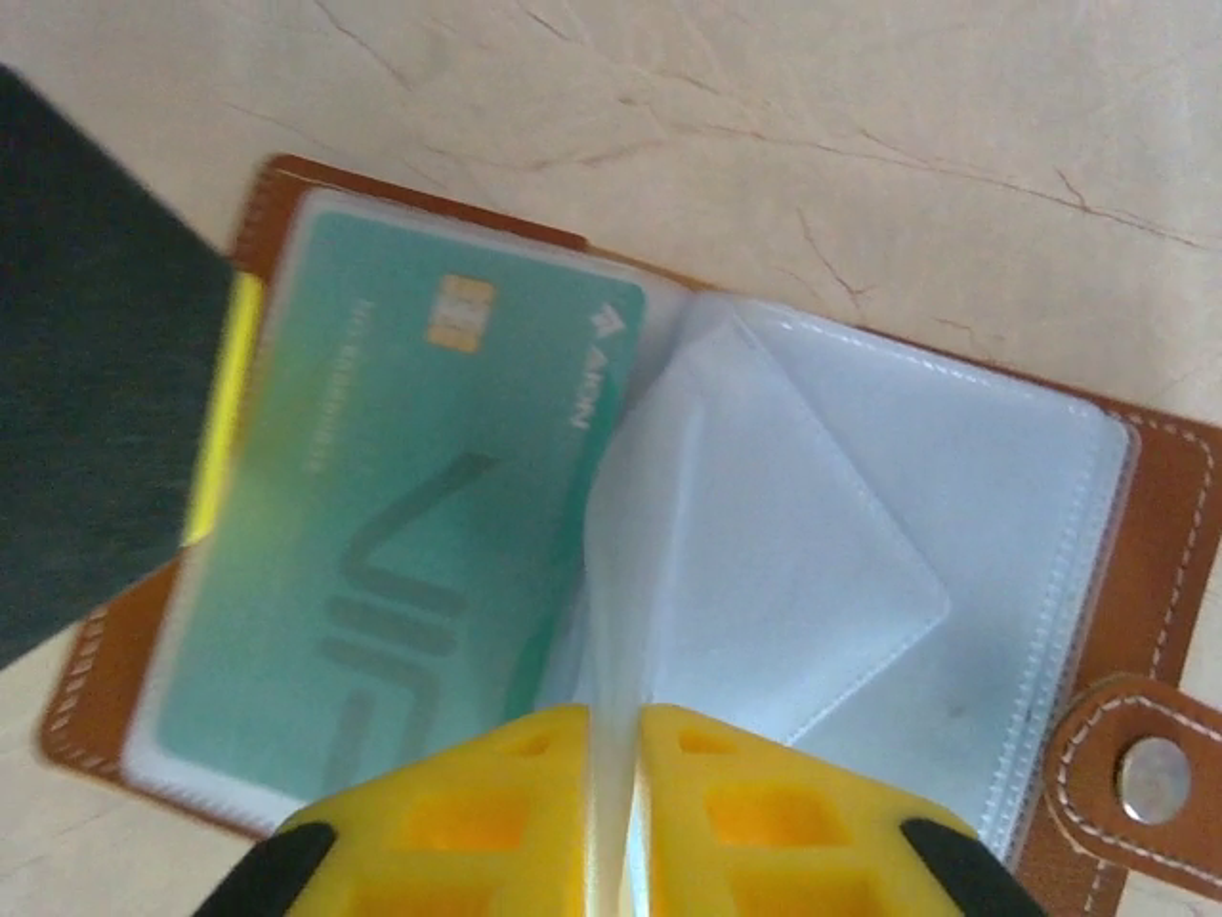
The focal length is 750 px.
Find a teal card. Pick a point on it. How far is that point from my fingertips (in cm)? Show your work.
Where the fingertips would meet: pixel (614, 744), depth: about 9.3 cm
Teal card: pixel (382, 554), depth: about 11.1 cm
Forward = object depth - fingertip depth = 11.1 - 9.3 = 1.8 cm
Right of the fingertips: about -3.4 cm
Down from the fingertips: about -2.1 cm
Distance = sqrt(forward^2 + right^2 + down^2) = sqrt(1.8^2 + (-3.4)^2 + (-2.1)^2) = 4.4 cm
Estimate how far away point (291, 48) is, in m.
0.13
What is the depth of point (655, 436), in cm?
11.4
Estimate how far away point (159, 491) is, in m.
0.09
